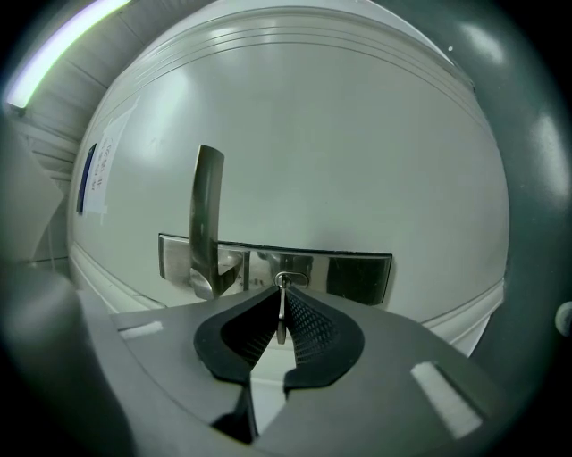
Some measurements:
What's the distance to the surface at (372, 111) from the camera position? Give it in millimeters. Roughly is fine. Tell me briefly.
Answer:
141 millimeters from the camera.
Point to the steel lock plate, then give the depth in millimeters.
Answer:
(357, 277), 137 millimeters
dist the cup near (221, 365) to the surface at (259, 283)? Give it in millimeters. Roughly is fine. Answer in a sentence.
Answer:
No cup in view, so I can't say.
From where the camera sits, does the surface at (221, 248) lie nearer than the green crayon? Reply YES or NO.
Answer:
No green crayon in view, so I can't say.
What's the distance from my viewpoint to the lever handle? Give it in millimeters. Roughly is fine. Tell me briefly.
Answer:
Approximately 99 millimeters.
